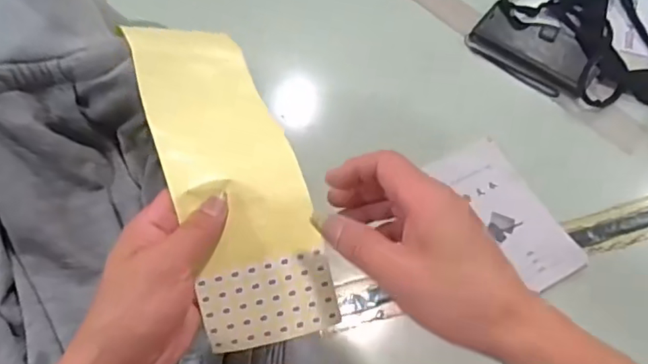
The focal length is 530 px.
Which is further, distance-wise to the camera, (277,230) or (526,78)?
(526,78)

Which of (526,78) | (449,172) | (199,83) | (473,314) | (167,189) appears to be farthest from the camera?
(526,78)

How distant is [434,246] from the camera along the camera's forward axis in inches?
11.58

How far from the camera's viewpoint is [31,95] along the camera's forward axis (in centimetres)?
38.0

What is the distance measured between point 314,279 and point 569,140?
49.3cm

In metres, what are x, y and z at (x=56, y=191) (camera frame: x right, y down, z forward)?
(-0.206, 0.007, 0.400)

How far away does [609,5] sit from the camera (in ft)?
2.604

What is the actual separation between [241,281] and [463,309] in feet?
0.482

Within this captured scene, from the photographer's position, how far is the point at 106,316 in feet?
0.959

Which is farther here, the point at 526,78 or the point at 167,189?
the point at 526,78

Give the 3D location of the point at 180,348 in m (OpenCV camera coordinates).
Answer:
(-0.090, 0.104, 0.330)

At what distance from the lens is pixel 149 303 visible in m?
0.296

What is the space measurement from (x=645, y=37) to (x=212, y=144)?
27.34 inches

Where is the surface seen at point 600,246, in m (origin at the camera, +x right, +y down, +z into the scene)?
(0.321, 0.074, 0.636)

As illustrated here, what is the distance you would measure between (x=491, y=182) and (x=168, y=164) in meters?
0.439

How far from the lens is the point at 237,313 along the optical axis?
0.357 meters

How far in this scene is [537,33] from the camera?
0.753m

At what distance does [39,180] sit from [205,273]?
0.155m

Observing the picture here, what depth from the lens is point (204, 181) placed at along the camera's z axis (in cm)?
35.2

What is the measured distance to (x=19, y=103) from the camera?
375 millimetres

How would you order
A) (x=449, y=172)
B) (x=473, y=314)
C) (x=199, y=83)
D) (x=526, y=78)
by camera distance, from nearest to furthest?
(x=473, y=314) → (x=199, y=83) → (x=449, y=172) → (x=526, y=78)

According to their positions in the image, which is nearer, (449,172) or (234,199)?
(234,199)

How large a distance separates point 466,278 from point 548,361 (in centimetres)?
5.5
